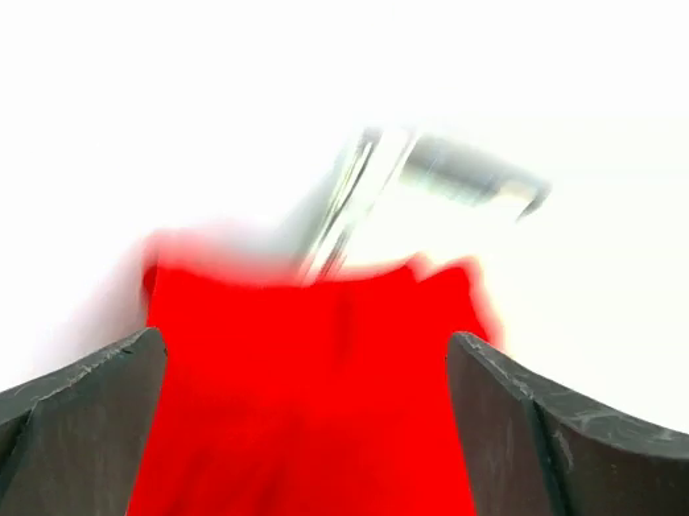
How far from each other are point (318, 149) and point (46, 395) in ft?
1.177

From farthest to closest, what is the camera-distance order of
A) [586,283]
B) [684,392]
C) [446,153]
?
[446,153], [586,283], [684,392]

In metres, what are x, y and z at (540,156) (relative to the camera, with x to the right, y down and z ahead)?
(0.145, -0.075, 0.393)

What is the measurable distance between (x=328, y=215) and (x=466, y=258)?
0.392ft

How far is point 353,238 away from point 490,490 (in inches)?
12.81

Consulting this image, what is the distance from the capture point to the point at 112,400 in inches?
4.34

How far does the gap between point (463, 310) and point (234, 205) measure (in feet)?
0.600

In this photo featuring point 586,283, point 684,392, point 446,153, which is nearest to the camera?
point 684,392

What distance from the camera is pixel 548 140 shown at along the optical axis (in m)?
0.381

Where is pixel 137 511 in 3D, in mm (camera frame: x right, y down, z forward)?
(-126, 155, 301)

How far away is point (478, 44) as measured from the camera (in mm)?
352

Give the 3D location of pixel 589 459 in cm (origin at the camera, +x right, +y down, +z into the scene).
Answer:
(3.3, 2.7, 6.9)

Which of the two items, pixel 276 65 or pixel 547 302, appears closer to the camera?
pixel 276 65

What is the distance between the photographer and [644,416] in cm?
34.1

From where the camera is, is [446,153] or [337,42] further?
[446,153]

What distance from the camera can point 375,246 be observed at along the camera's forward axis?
1.375 ft

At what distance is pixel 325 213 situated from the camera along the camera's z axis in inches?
17.44

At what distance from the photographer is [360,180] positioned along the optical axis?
45.6 cm

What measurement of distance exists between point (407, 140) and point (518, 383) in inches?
14.06

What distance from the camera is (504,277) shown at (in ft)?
1.300

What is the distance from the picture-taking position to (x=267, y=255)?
0.402 meters

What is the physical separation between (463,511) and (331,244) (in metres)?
0.218

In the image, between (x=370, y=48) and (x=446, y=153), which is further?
(x=446, y=153)
